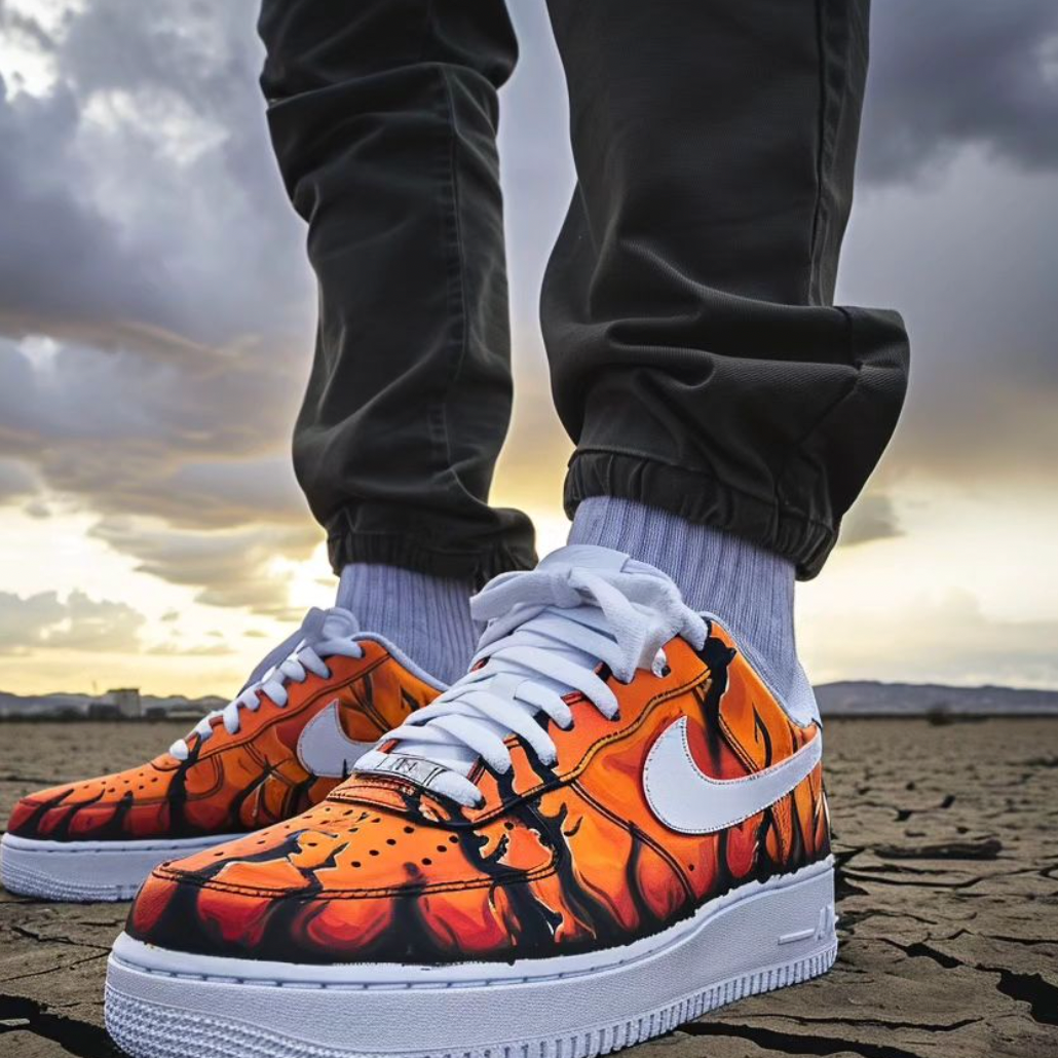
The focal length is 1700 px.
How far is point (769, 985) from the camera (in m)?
0.650
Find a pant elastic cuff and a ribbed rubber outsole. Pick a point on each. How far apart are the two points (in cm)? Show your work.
Pant elastic cuff: pixel (700, 503), depth ~ 65.1 cm
Ribbed rubber outsole: pixel (460, 997), depth ~ 55.1 cm
Gap in the image plane ~ 19.2 cm
Depth gap = 65.1 - 55.1 = 10.0 cm
Straight-line distance = sqrt(gap in the image plane**2 + depth gap**2) = sqrt(19.2**2 + 10.0**2) = 21.6 cm
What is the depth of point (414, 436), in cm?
85.9
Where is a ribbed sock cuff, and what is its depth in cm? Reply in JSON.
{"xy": [707, 575], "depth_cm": 66.2}
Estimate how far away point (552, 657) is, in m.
0.627
